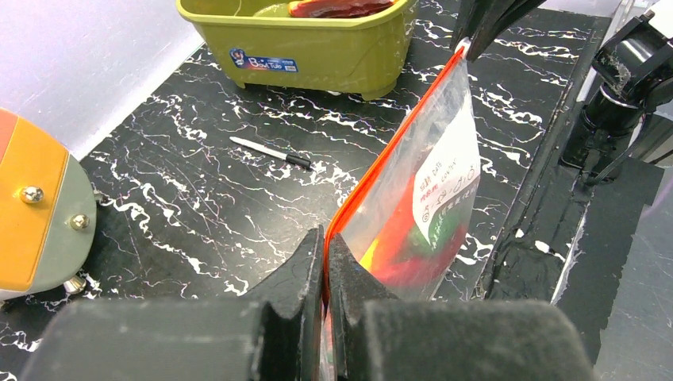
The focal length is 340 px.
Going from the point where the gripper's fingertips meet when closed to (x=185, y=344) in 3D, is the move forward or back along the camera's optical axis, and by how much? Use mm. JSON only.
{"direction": "back", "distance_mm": 117}

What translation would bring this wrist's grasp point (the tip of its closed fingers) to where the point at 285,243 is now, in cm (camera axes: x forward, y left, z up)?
(33.4, 6.1, -5.1)

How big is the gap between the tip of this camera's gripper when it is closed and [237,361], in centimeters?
11.1

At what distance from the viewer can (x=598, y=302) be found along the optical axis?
0.382m

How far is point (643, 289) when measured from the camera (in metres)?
0.381

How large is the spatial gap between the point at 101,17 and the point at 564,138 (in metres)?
0.785

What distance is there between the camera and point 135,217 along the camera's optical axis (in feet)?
1.804

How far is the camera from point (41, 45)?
54.5 cm

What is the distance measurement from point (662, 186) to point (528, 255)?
0.199 metres

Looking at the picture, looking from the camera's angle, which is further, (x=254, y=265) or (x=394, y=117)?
(x=394, y=117)

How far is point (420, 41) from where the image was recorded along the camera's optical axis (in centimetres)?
64.2

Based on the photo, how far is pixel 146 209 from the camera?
1.820ft

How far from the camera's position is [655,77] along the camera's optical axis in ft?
1.221

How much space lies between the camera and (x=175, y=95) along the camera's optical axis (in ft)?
2.244

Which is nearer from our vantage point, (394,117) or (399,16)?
(399,16)

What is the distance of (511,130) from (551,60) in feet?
0.554

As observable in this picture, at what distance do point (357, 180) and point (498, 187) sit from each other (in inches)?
7.71

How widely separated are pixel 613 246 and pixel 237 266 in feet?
1.561

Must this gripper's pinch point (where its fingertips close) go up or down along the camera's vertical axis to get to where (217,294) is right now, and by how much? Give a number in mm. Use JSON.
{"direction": "down", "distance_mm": 118}

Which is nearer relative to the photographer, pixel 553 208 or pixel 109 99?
pixel 553 208

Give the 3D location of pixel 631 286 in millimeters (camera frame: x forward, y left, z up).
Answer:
(385, -342, -105)

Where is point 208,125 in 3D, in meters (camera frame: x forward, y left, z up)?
(0.626, 0.223, 0.125)

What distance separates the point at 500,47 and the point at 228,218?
54.9 centimetres

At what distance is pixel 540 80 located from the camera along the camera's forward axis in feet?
1.806

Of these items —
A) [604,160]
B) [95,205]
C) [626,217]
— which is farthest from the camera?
[95,205]

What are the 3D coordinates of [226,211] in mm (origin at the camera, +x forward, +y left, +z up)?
(526, 159, -27)

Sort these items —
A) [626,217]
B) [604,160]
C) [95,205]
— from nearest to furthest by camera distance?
[626,217] → [604,160] → [95,205]
